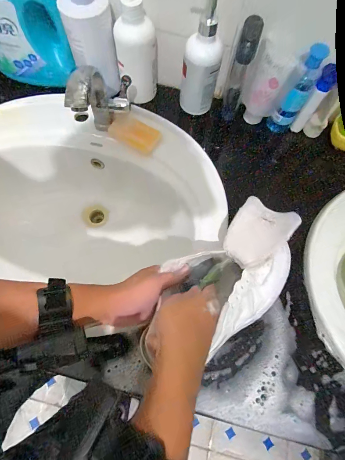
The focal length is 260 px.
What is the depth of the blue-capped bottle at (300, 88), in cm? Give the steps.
Endpoints: (326, 45), (273, 132)
Physical size ≈ 18.4 cm
Size in pixels = √((326 - 273)² + (132 - 45)²) = 102 px
Distance from the camera = focal length · physical size / size in pixels = 260 · 18.4 / 102 = 46.9 cm
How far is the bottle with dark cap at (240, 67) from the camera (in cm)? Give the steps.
Endpoints: (257, 15), (223, 118)
Physical size ≈ 20.3 cm
Size in pixels = √((257 - 223)² + (118 - 15)²) = 108 px
Distance from the camera = focal length · physical size / size in pixels = 260 · 20.3 / 108 = 48.9 cm
